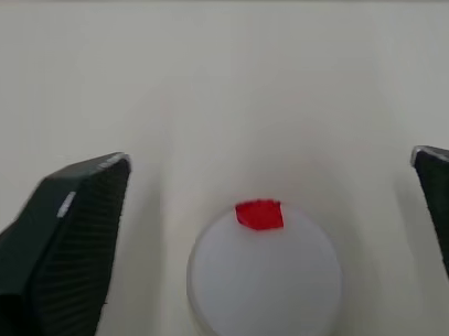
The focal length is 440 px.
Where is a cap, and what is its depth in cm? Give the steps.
Location: (264, 282)
Edges: (202, 232), (331, 333)
Apparent size = √((331 − 202)² + (333 − 232)²) = 164 px
Real size ≈ 3.6 cm
Distance = focal length × real size / apparent size = 440 × 3.6 / 164 = 9.7 cm
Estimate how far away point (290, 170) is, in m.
0.12
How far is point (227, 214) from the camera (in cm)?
10.7
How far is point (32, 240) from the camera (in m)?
0.06
